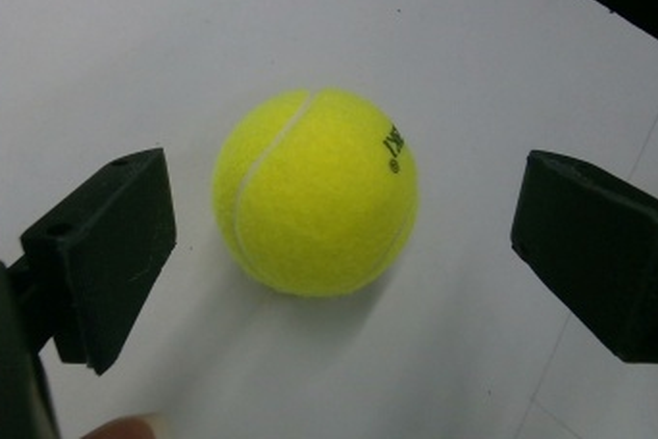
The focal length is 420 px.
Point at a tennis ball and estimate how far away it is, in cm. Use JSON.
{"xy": [316, 193], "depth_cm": 10.8}
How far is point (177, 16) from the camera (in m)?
0.203
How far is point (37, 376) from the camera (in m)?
0.050
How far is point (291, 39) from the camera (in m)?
0.210
